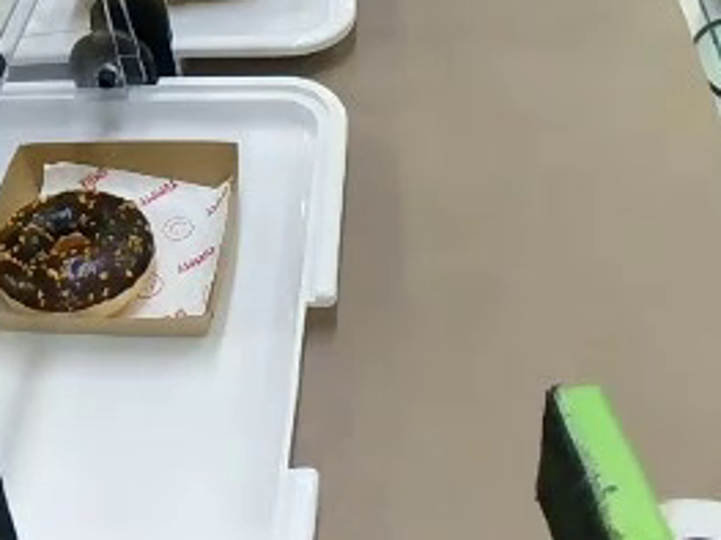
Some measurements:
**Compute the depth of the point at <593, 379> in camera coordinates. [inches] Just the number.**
20.4

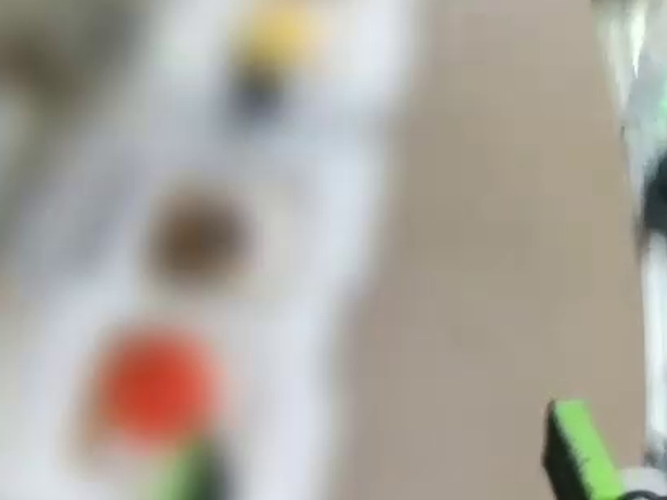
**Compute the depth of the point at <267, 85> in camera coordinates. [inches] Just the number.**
25.2

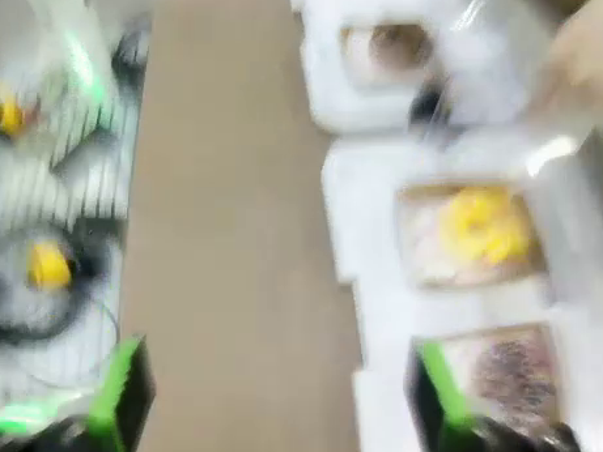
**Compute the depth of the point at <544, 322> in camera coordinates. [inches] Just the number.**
19.1

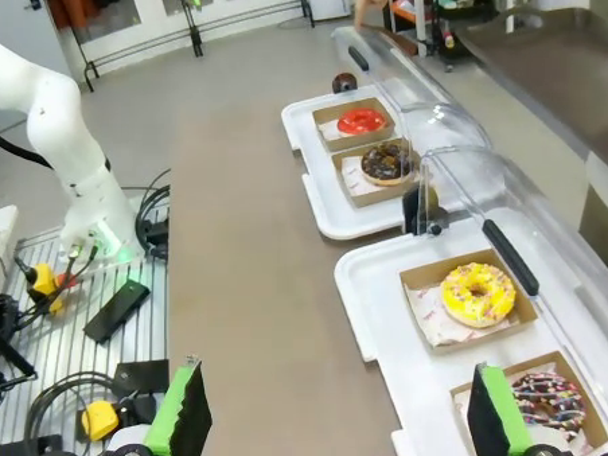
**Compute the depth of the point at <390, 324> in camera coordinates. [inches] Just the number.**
23.9

